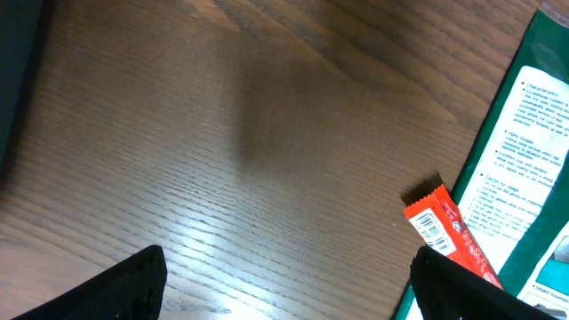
Query: Where's the green packet relative to the claw, left or right?
Result: right
Query: How far does the TCP still need to travel forward to reach the level of the green packet?
Result: around 9.5 cm
